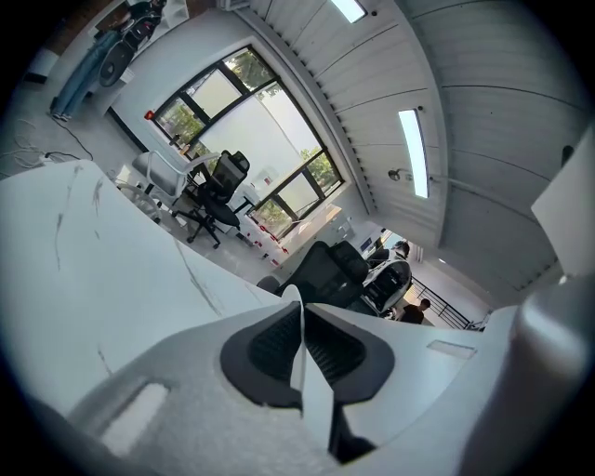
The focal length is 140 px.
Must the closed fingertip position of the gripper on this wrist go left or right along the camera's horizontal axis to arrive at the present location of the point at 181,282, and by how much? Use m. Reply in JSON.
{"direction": "left", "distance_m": 0.190}

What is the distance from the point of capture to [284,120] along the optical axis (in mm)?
2240

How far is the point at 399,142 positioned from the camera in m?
1.63

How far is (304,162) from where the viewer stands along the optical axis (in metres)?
2.73

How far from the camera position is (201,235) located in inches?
60.82

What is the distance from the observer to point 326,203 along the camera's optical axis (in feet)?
10.26

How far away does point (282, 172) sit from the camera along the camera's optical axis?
265.0 cm

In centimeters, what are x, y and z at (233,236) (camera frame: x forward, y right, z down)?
(227.9, -113.4, 6.2)

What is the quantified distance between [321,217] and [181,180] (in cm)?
244.3

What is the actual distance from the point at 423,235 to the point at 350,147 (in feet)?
7.93

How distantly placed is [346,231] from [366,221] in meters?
1.29

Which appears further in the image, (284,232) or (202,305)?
(284,232)

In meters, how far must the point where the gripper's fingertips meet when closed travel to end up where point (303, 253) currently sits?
2.65

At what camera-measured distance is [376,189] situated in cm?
298.7

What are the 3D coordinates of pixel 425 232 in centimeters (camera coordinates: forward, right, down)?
(241.7, 265.4, -0.1)

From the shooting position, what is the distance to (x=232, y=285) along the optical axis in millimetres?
276

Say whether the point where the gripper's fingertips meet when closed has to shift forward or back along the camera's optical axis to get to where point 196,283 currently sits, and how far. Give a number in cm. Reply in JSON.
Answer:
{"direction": "forward", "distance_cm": 8.9}

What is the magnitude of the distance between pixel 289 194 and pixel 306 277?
7.594ft

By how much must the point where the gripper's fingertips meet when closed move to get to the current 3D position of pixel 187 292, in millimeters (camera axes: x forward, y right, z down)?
(60, -178, 36)

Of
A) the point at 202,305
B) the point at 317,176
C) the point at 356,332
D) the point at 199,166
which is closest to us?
the point at 356,332

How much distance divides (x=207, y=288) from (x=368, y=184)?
3.67 metres

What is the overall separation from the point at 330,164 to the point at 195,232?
2944 millimetres

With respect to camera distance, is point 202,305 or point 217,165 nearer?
point 202,305

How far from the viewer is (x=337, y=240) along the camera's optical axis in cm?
299.3

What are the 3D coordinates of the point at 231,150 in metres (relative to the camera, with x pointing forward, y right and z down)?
(2.113, -1.188, -1.446)

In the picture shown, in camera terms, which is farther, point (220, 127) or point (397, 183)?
point (397, 183)

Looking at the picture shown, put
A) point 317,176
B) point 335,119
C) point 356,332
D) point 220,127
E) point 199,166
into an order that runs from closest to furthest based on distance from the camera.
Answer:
point 356,332
point 199,166
point 220,127
point 335,119
point 317,176
